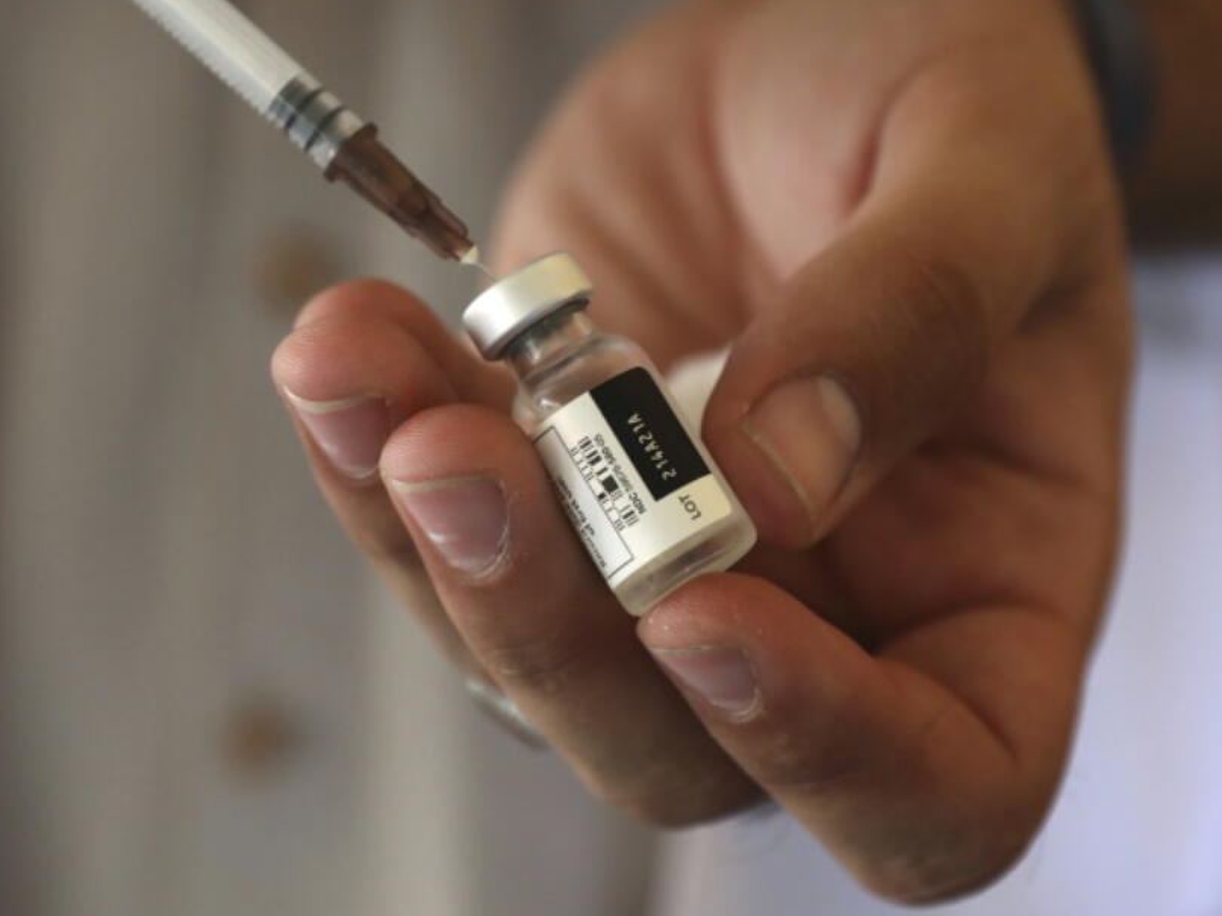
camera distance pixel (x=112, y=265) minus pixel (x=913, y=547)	84 mm
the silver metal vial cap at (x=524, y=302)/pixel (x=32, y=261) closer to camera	the silver metal vial cap at (x=524, y=302)
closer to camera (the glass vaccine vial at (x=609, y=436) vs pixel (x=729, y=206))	the glass vaccine vial at (x=609, y=436)
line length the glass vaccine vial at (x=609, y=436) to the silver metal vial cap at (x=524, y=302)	17 mm
